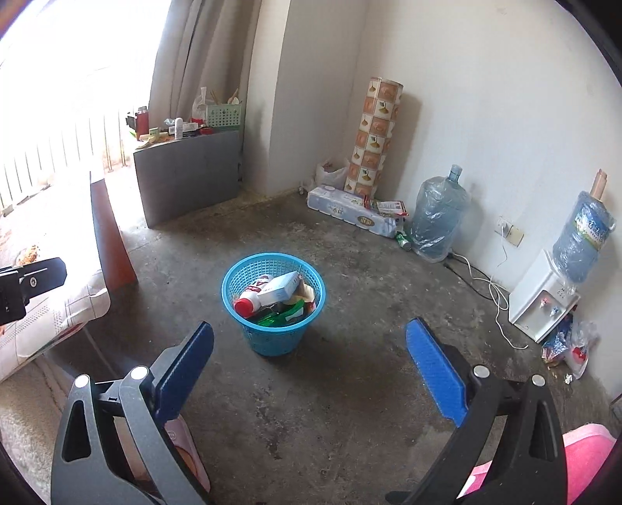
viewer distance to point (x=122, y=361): 53 cm
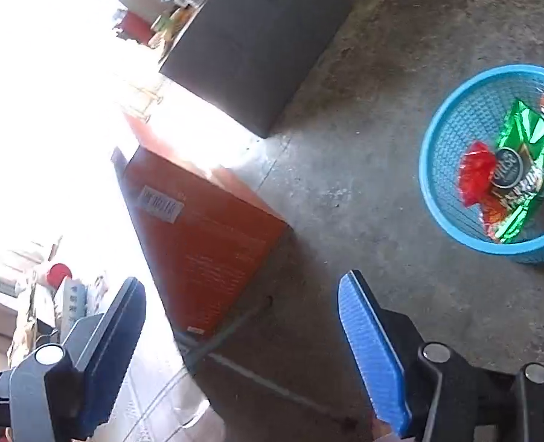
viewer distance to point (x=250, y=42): 100 cm
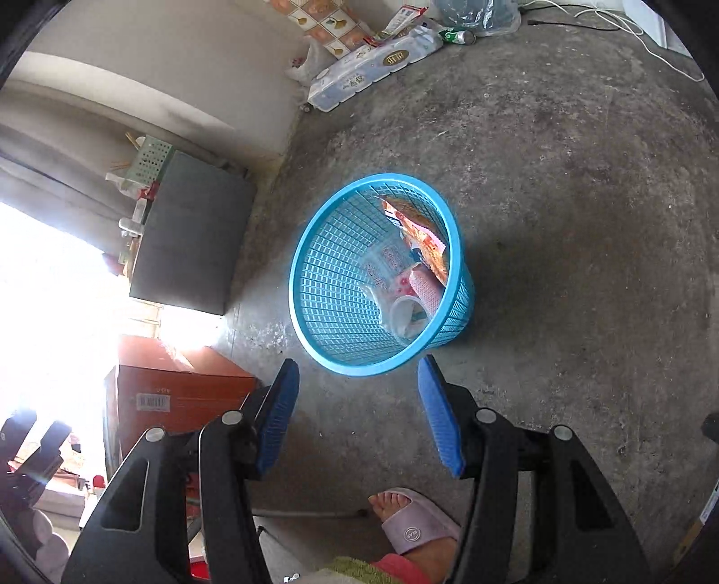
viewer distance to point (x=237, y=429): 7 cm
